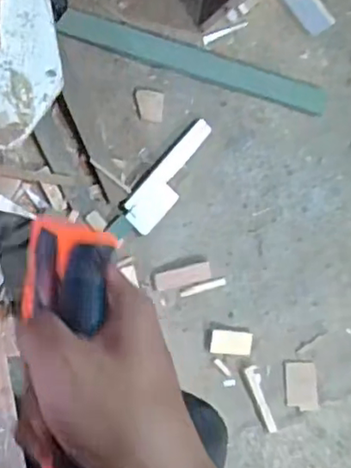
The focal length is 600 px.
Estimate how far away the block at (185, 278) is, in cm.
134.1
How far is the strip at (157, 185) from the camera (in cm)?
132.6
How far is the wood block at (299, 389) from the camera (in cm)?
138.6
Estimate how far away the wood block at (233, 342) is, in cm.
135.3
